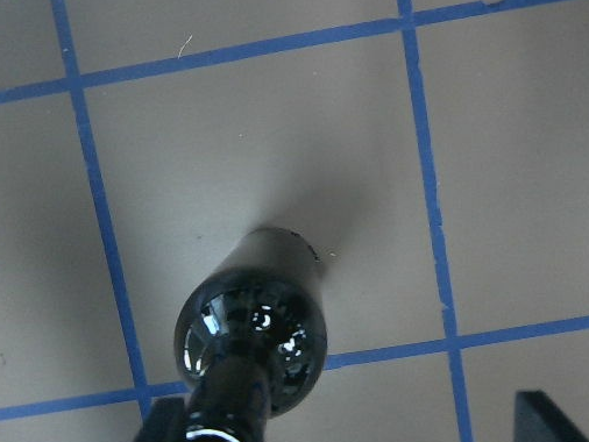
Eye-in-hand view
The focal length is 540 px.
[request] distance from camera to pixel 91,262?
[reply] 41.1 cm
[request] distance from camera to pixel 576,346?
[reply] 40.2 cm
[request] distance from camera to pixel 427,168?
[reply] 38.7 cm
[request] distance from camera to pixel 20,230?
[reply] 41.0 cm
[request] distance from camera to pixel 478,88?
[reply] 37.6 cm
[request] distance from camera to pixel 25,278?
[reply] 41.6 cm
